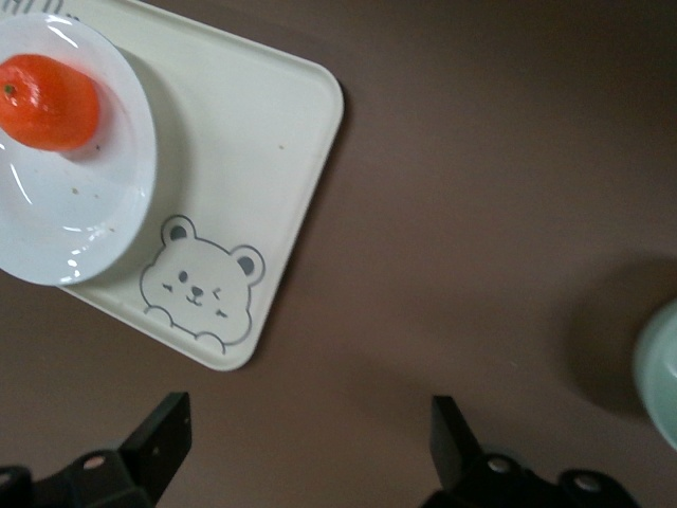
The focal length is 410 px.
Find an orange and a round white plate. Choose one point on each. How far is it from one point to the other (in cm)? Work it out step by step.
Orange: at (48, 97), depth ≈ 31.0 cm
Round white plate: at (74, 206), depth ≈ 38.1 cm
Difference across the image ≈ 7.9 cm
Depth difference = 38.1 - 31.0 = 7.1 cm
Distance = √(difference across the image² + depth difference²) = √(7.9² + 7.1²) = 10.6 cm
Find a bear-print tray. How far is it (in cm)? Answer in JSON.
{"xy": [248, 113], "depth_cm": 33.7}
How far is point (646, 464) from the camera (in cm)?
29.6
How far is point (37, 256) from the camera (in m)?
0.396
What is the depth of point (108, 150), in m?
0.362
